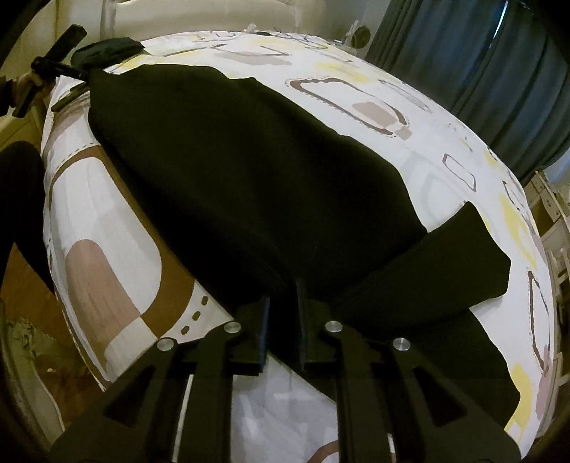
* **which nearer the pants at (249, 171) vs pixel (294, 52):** The pants at (249, 171)
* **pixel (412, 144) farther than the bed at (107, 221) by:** 21cm
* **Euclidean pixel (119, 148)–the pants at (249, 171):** 15cm
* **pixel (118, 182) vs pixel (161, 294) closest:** Pixel (161, 294)
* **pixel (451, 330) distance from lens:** 14cm
